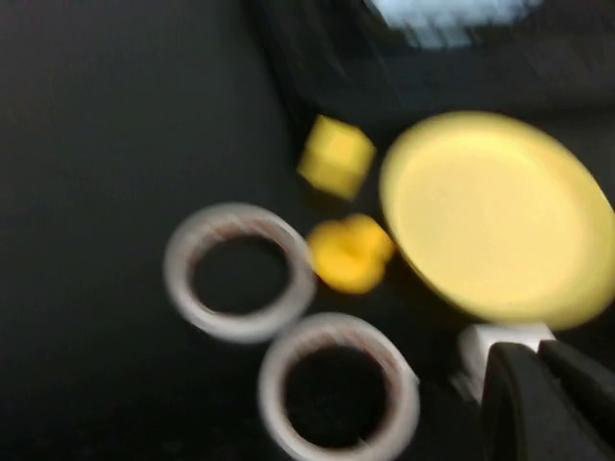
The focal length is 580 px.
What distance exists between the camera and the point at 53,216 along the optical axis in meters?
0.401

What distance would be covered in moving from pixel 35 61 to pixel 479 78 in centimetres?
37.9

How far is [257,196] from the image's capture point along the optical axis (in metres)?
0.440

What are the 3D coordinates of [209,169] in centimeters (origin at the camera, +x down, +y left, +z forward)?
(-5.3, 7.2, 44.5)

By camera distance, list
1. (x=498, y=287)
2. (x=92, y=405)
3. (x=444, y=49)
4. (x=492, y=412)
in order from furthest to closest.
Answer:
(x=444, y=49) > (x=498, y=287) > (x=92, y=405) > (x=492, y=412)

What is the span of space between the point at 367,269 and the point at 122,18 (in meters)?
0.314

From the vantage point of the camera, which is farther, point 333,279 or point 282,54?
point 282,54

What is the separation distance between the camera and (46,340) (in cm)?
35.8

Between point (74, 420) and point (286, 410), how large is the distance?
0.406 ft

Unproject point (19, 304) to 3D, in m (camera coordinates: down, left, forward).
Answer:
(0.042, 0.178, 0.366)

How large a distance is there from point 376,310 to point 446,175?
0.143 metres

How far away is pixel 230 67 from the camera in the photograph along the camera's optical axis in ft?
1.664

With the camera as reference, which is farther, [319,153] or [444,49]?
[444,49]

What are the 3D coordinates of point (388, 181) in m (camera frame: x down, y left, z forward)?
(-0.046, -0.067, 0.462)

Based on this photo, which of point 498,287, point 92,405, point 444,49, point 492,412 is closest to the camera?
point 492,412

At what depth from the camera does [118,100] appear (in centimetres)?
46.5

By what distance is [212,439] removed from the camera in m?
0.345

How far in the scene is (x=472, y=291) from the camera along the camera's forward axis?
42.7 cm

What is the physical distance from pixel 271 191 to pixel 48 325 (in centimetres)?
18.1

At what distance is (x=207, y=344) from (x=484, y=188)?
10.29 inches

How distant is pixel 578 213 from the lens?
48.1 cm

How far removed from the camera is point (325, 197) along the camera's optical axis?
451mm

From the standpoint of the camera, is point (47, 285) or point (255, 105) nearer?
point (47, 285)
